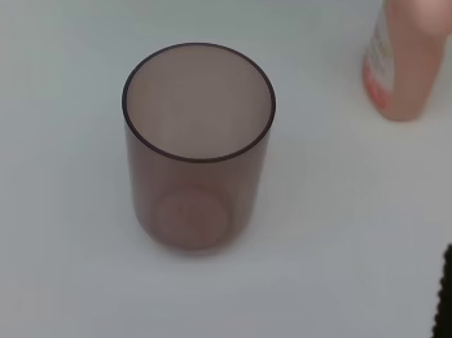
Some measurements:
The side of the image the mauve cup must move toward to reach the pink bottle is the right.
the on-screen vertical direction for getting the mauve cup to the pink bottle is up
